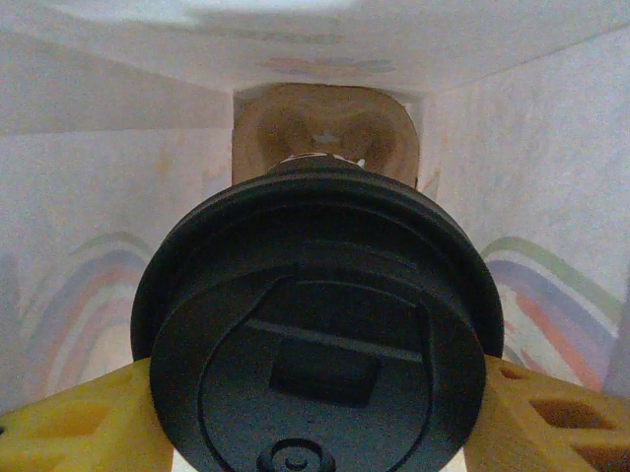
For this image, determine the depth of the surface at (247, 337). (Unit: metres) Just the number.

0.069

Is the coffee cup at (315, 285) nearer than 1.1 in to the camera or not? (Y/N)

N

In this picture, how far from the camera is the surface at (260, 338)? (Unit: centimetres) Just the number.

6.9

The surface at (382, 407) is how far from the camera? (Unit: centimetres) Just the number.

7.4

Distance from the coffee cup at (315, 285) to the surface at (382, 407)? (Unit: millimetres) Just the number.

29

